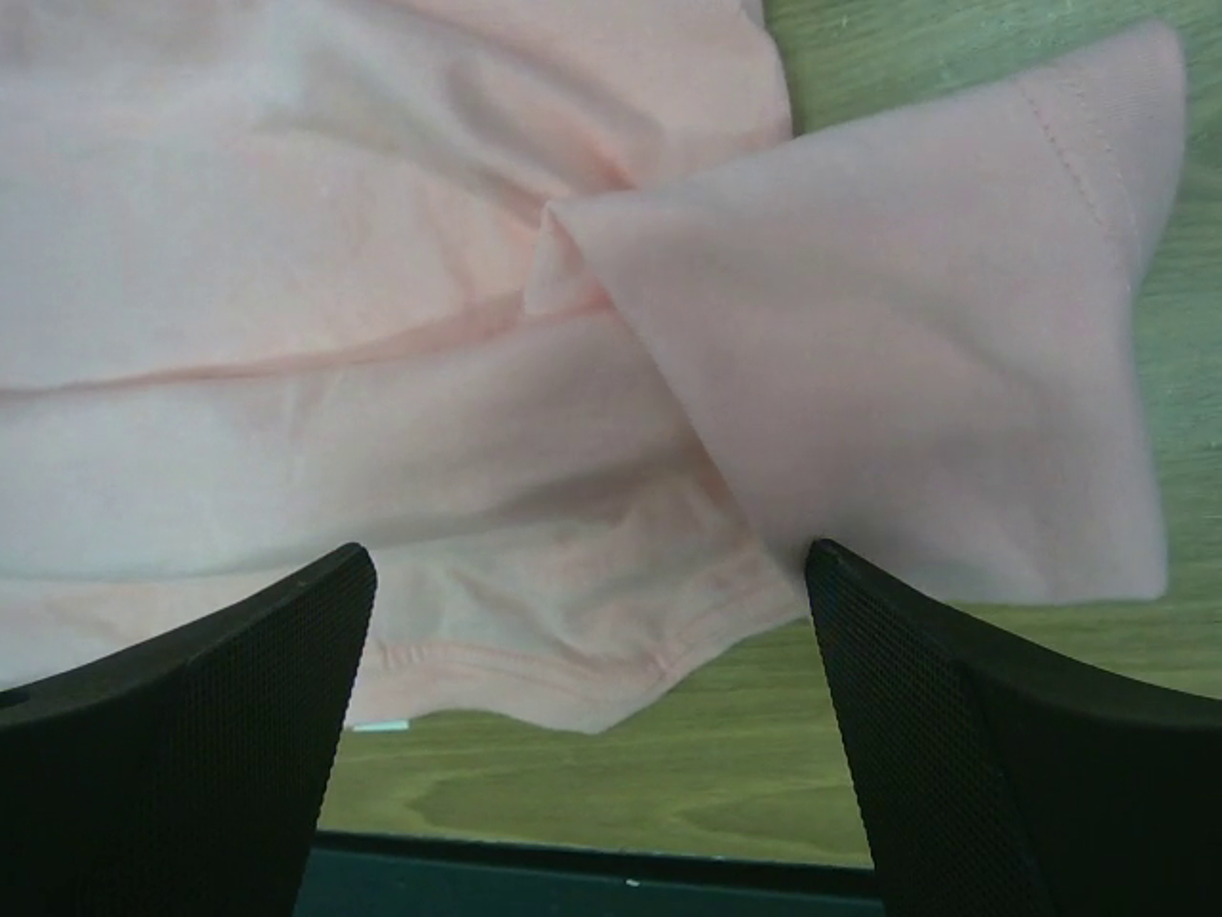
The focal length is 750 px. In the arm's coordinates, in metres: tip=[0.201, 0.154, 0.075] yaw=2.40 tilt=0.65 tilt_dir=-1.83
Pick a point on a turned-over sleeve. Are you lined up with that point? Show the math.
Turned-over sleeve: at (917, 365)
Where the gripper would land if lowered straight down: (655, 483)
Gap right in the picture ≈ 0.058 m
Gap up in the picture ≈ 0.037 m
Picture right, in the arm's axes = (cos(yaw), sin(yaw)) = (cos(2.40), sin(2.40)) = (-0.737, 0.675)
Picture up, in the arm's axes = (-sin(yaw), cos(yaw)) = (-0.675, -0.737)
Move = gap right · picture right + gap up · picture up = 0.058 · (-0.737, 0.675) + 0.037 · (-0.675, -0.737) = (-0.068, 0.012) m
New position = tip + move = (0.201, 0.154) + (-0.068, 0.012) = (0.133, 0.166) m
Length of the move = √((-0.068)² + 0.012²) = 0.069 m
Lined up (within 0.02 m)? 0.069 ≥ 0.02, so no
